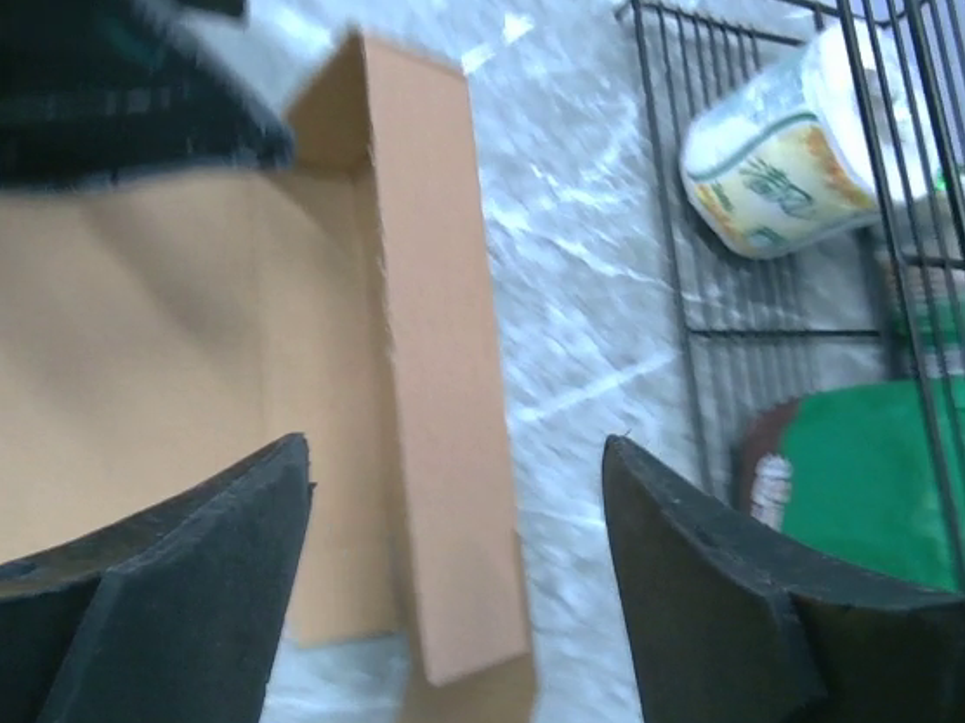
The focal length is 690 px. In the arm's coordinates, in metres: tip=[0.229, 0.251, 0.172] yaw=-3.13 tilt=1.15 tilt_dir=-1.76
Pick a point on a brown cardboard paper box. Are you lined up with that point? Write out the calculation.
Brown cardboard paper box: at (115, 344)
Spot straight below the gripper: (310, 488)
Gap right in the image ≈ -0.082 m
Gap up in the image ≈ 0.055 m
Image right, in the arm's axes = (cos(yaw), sin(yaw)) = (cos(-3.13), sin(-3.13)) = (-1.000, -0.012)
Image up, in the arm's axes = (-sin(yaw), cos(yaw)) = (0.012, -1.000)
Move = gap right * image right + gap up * image up = -0.082 * (-1.000, -0.012) + 0.055 * (0.012, -1.000) = (0.083, -0.054) m
Target = tip + move = (0.229, 0.251) + (0.083, -0.054) = (0.312, 0.197) m
Length of the move = sqrt(0.083^2 + (-0.054)^2) = 0.099 m
Lined up (within 0.02 m)? 0.099 >= 0.02, so no
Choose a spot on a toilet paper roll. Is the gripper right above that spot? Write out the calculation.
Toilet paper roll: at (774, 158)
Spot straight below the gripper: (310, 488)
Gap right in the image ≈ 0.213 m
Gap up in the image ≈ 0.171 m
Image right, in the arm's axes = (cos(yaw), sin(yaw)) = (cos(-3.13), sin(-3.13)) = (-1.000, -0.012)
Image up, in the arm's axes = (-sin(yaw), cos(yaw)) = (0.012, -1.000)
Move = gap right * image right + gap up * image up = 0.213 * (-1.000, -0.012) + 0.171 * (0.012, -1.000) = (-0.211, -0.174) m
Target = tip + move = (0.229, 0.251) + (-0.211, -0.174) = (0.018, 0.077) m
Length of the move = sqrt((-0.211)^2 + (-0.174)^2) = 0.273 m
Lined up (within 0.02 m)? 0.273 >= 0.02, so no
